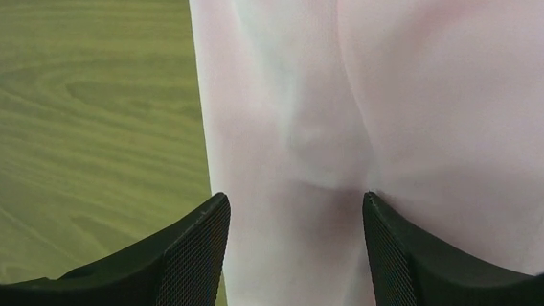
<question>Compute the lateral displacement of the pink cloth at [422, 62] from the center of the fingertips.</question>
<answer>Right by 1.9 inches</answer>
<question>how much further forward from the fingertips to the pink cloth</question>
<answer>1.3 inches</answer>
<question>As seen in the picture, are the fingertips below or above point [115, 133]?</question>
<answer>Below</answer>
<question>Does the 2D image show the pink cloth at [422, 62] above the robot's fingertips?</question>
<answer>Yes</answer>
